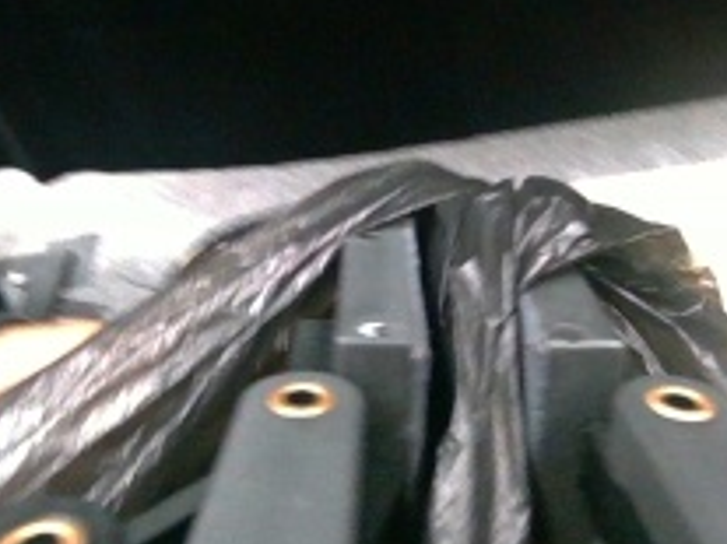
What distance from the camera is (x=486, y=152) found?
1269mm

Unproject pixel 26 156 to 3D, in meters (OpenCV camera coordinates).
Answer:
(-0.597, -0.206, 1.343)

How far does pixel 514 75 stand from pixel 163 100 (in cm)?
57.3

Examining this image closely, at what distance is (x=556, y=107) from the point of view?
1241mm

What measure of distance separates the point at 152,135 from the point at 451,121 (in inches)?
20.06

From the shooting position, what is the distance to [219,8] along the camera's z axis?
111.8 cm

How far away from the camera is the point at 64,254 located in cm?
153.8

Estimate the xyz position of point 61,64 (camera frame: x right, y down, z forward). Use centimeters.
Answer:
(-48.3, -33.2, 120.1)

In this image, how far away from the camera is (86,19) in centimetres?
113.9

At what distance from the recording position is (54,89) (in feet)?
4.057

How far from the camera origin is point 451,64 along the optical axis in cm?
118.2

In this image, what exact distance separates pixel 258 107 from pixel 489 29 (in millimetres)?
395

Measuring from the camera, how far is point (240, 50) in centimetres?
117.1

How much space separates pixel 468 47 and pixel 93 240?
2.842ft

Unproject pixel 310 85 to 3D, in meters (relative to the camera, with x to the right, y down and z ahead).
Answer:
(-0.085, -0.301, 1.216)

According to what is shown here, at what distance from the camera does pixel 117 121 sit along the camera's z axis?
128.1 cm

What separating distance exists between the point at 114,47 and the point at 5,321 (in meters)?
0.888

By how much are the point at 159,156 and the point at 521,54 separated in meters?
0.641
